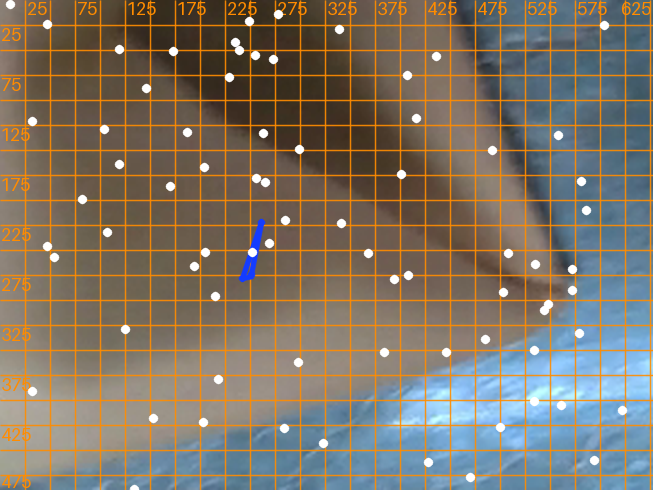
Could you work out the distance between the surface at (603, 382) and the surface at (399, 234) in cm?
3.4 cm

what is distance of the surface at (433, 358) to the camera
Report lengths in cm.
13.2 cm

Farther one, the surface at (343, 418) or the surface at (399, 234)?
The surface at (343, 418)

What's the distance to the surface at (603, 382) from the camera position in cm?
12.9 cm

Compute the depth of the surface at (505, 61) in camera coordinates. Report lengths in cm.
11.5 cm

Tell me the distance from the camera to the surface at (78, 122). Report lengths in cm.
12.5 cm

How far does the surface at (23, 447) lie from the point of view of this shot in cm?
15.7 cm

